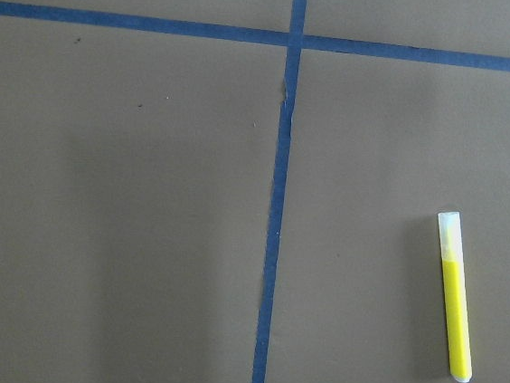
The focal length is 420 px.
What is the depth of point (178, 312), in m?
0.326
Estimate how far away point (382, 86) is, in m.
0.316
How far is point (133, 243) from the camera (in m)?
0.321
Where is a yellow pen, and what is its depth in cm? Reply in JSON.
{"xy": [454, 297], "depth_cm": 31.6}
